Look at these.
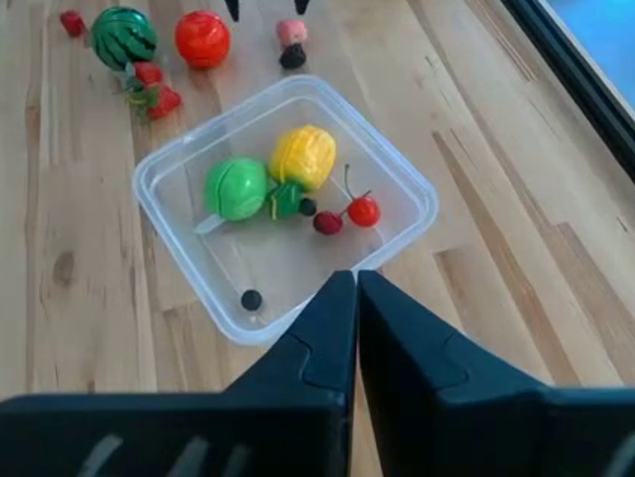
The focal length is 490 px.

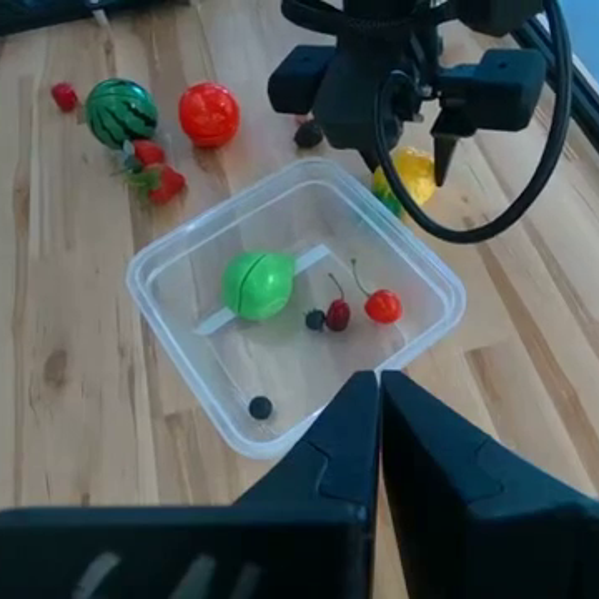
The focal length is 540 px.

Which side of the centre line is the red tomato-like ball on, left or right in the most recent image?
left

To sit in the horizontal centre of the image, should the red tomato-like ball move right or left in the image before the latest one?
right

